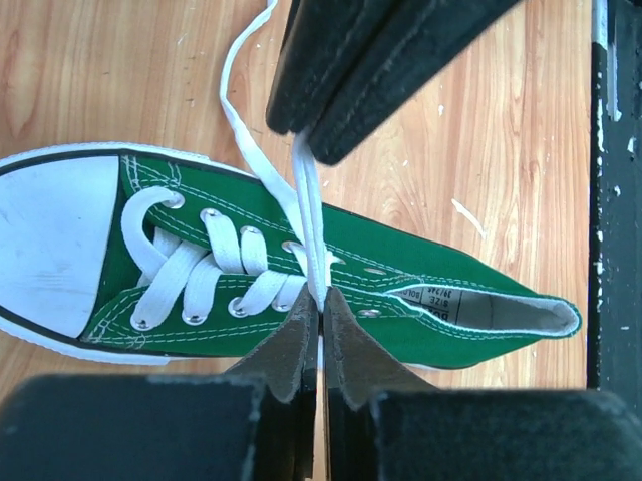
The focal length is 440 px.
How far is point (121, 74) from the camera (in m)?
0.206
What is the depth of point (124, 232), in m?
0.158
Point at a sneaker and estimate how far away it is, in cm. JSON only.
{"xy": [132, 255], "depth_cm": 15.8}
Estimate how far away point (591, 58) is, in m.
0.338
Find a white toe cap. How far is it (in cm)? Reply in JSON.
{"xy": [32, 225], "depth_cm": 15.0}
